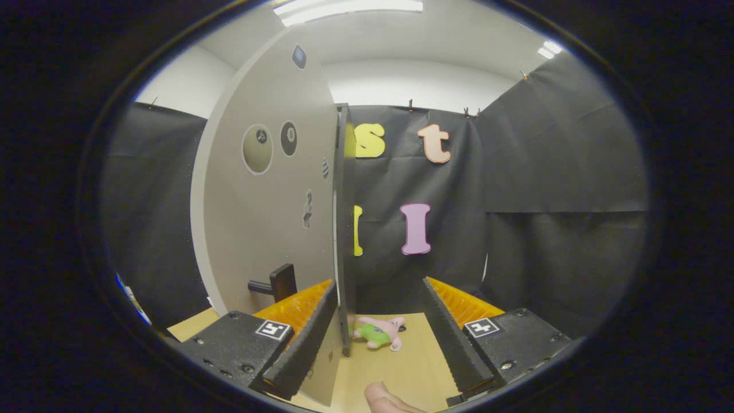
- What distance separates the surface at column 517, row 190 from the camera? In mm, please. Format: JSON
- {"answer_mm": 679}
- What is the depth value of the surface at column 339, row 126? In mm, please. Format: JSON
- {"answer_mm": 434}
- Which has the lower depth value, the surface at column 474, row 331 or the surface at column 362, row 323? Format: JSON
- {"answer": "surface at column 474, row 331"}
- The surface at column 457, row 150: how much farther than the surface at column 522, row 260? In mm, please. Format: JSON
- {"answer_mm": 271}
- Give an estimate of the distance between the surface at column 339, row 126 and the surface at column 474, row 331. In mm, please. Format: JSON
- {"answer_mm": 511}
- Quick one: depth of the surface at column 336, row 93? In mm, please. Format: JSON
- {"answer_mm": 1066}
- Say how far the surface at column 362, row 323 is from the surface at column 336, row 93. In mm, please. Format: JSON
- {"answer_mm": 1600}
